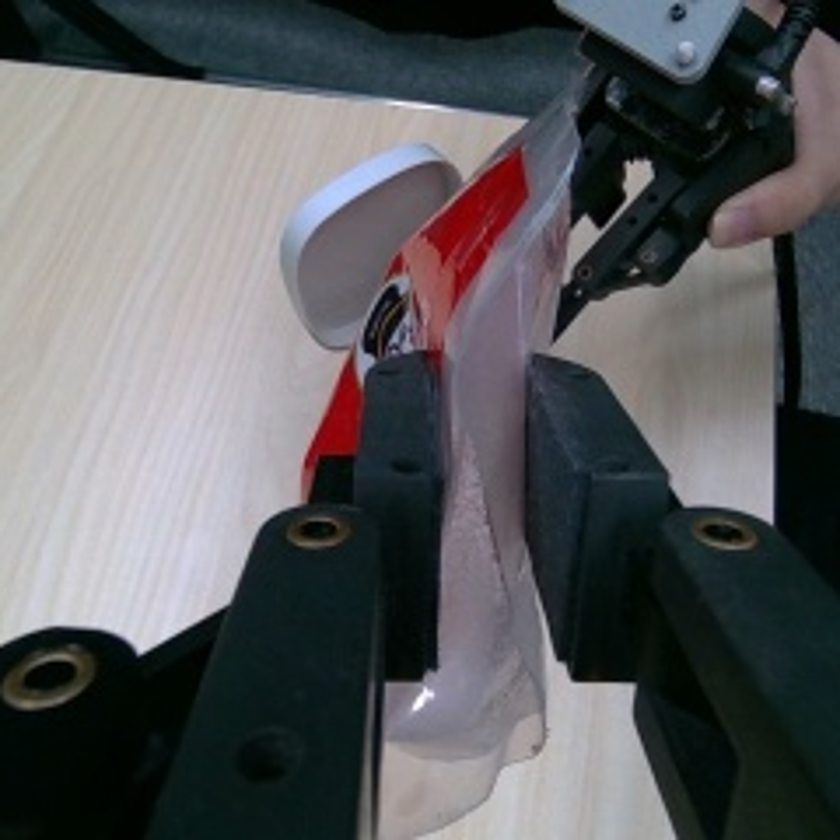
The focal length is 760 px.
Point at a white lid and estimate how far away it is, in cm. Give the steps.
Position in the image: (348, 232)
Endpoints: (297, 314), (415, 144)
Span in pixels = sqrt((415 - 297)^2 + (314 - 144)^2) = 207 px
True span ≈ 7.2 cm
Depth = focal length * true span / span in pixels = 760 * 7.2 / 207 = 26.4 cm
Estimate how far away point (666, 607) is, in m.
0.07
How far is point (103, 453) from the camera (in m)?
0.41
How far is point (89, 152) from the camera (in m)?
0.51
